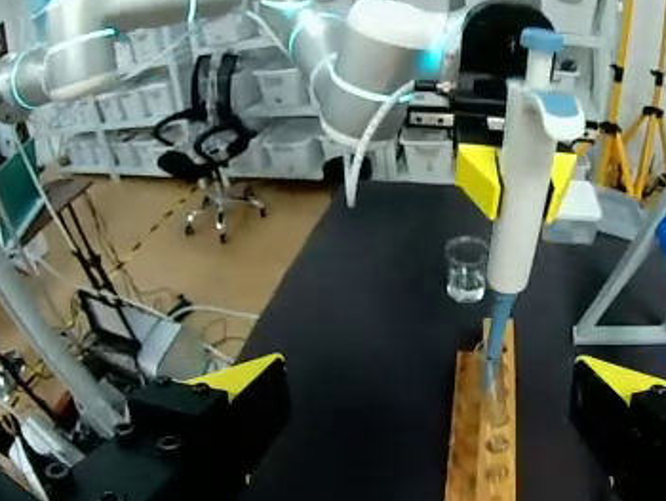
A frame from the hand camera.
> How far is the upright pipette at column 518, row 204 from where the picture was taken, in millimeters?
178 millimeters
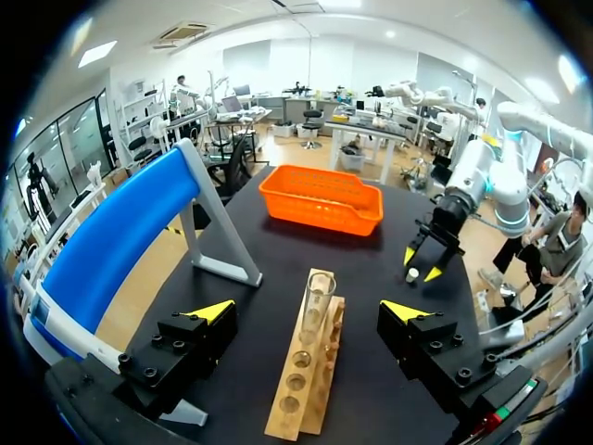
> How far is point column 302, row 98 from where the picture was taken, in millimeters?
3242 millimeters
